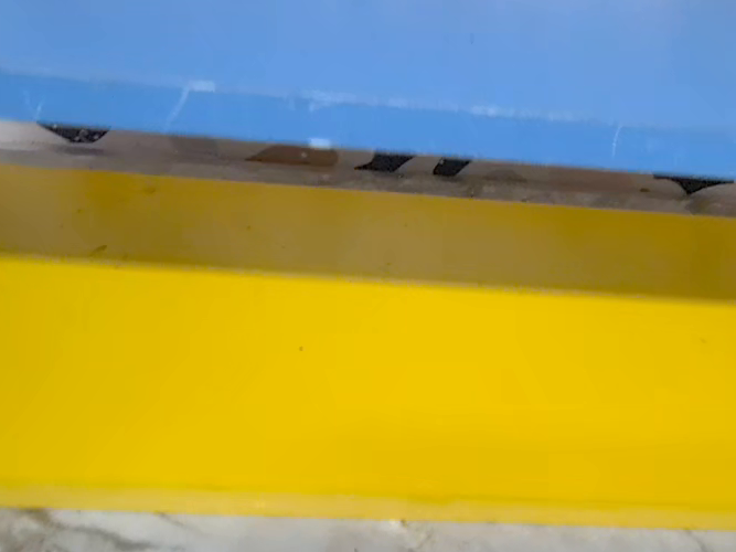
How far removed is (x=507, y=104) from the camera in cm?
17.8

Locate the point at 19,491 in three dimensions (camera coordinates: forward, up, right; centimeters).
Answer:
(27.3, -6.9, -11.1)

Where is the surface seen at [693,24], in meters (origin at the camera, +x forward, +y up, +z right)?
(0.231, 0.076, 0.105)

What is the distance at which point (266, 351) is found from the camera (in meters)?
0.316

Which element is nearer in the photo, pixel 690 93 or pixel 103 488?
pixel 690 93

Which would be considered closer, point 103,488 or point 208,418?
point 103,488

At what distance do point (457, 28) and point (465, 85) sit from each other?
3.9cm

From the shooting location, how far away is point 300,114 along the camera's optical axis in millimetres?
182

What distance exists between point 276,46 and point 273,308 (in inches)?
6.01

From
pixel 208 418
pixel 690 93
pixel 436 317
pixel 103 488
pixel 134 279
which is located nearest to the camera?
pixel 690 93

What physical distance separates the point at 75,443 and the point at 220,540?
0.063 metres

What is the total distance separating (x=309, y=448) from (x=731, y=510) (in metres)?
0.154

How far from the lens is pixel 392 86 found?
0.184 m

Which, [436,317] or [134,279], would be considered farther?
[134,279]

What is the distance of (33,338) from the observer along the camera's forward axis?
32.8 cm

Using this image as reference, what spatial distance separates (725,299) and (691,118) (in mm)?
190

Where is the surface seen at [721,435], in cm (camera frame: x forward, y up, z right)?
(26.5, -5.8, 13.8)

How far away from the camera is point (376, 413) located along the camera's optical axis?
0.287m

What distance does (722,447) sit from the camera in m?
0.261

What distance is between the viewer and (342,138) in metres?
0.184

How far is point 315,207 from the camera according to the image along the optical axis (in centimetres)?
40.3

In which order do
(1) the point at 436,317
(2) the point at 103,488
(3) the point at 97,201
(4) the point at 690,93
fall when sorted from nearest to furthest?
1. (4) the point at 690,93
2. (2) the point at 103,488
3. (1) the point at 436,317
4. (3) the point at 97,201

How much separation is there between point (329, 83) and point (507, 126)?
0.042 meters
